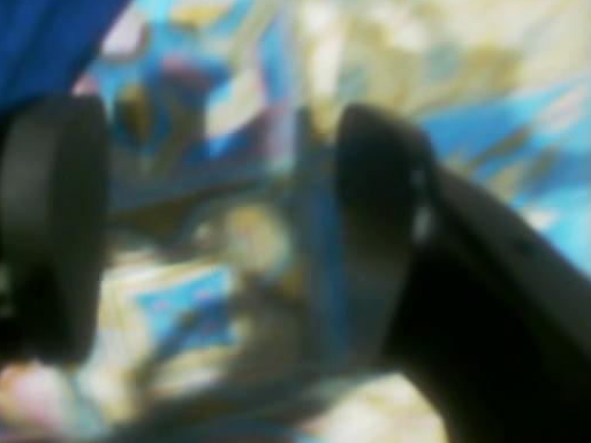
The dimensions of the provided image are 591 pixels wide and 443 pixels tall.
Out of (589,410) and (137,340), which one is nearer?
(589,410)

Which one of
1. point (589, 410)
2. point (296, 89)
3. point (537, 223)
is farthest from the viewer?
point (537, 223)

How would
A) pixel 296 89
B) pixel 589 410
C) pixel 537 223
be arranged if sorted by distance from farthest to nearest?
pixel 537 223, pixel 296 89, pixel 589 410

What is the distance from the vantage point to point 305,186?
19.1 centimetres

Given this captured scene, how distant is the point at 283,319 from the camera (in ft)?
0.679

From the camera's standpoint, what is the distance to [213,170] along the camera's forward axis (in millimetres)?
181

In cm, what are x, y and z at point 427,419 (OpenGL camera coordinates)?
(4.5, -7.0, -23.8)

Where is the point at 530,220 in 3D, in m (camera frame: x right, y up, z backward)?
(0.074, 0.001, -0.214)

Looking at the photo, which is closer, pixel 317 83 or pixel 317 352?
pixel 317 83

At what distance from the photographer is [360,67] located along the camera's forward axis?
18.0cm

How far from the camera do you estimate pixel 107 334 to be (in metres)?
0.195

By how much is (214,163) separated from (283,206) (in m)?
0.026

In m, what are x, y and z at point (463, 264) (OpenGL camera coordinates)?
(0.020, -0.005, -0.079)

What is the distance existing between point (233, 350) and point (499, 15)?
12.9 cm

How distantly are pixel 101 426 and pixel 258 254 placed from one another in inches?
3.10

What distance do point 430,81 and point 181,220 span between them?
0.272 feet

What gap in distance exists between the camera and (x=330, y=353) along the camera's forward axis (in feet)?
0.711

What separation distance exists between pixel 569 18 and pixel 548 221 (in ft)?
0.209

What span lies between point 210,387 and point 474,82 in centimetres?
12.6

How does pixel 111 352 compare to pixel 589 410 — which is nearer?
pixel 589 410

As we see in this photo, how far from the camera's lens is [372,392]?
0.228 metres

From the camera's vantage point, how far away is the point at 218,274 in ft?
0.640

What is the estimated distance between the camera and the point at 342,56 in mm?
177
